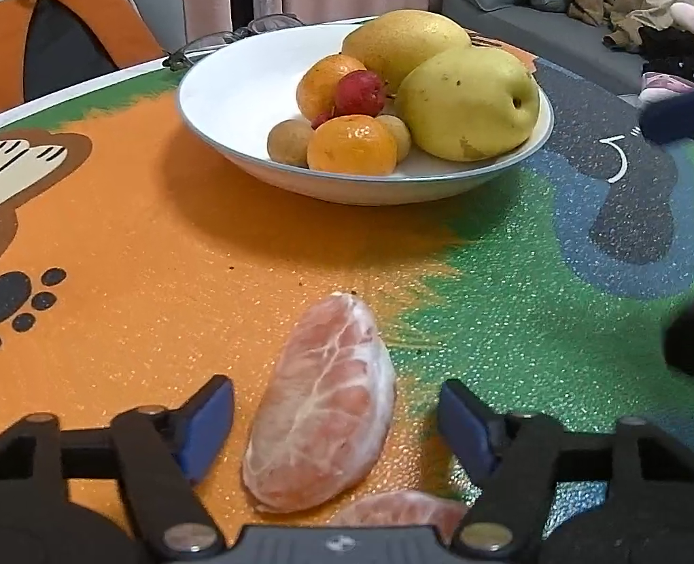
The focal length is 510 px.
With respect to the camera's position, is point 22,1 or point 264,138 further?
point 22,1

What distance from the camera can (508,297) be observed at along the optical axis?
201 millimetres

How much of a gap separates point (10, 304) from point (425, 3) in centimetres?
207.4

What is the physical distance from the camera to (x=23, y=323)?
7.09 inches

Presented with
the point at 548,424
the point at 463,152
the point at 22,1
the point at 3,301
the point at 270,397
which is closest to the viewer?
the point at 548,424

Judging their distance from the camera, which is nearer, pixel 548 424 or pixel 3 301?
pixel 548 424

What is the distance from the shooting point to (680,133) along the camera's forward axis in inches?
5.56

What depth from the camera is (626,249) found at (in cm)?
22.6

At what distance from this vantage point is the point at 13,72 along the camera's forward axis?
18.52 inches

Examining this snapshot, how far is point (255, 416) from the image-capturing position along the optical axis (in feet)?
0.506

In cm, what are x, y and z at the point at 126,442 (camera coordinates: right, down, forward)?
(-4.2, 3.1, 8.7)

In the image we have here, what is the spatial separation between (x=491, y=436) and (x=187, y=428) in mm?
69

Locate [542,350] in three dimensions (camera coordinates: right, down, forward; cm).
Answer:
(7.5, 2.6, 18.2)

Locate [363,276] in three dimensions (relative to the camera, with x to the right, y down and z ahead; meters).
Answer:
(0.007, -0.002, 0.207)

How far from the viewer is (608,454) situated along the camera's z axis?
8.6 cm

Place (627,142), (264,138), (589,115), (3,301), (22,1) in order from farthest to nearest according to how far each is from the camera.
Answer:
(22,1), (589,115), (627,142), (264,138), (3,301)

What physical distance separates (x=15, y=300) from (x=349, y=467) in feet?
0.535

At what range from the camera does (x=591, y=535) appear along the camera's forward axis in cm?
5.4

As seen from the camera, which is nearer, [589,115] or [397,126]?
[397,126]

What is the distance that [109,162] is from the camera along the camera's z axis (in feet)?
0.873

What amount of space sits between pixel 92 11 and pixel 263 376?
0.590 m

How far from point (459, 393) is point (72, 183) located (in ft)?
0.778

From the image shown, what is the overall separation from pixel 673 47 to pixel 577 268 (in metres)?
1.658
